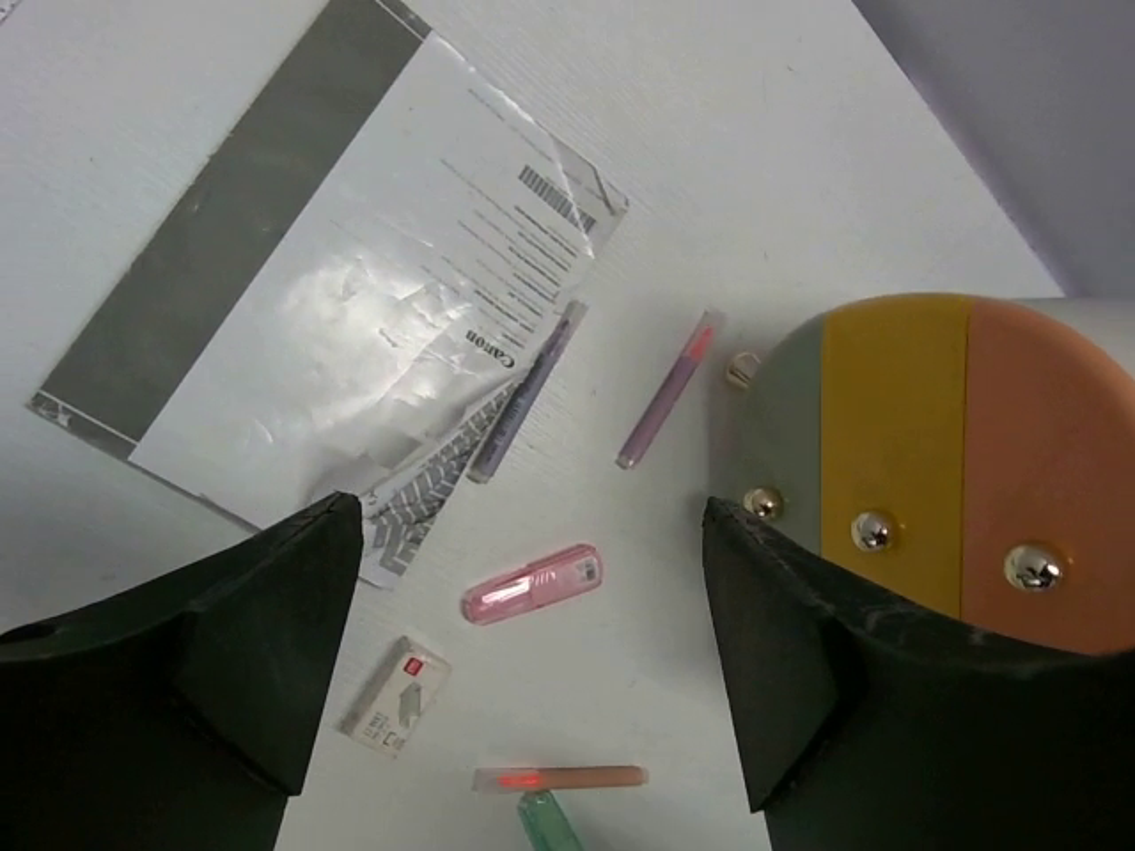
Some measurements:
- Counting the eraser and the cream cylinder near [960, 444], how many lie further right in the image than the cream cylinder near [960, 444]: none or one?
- None
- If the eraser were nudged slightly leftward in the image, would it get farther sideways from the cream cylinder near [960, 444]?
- Yes
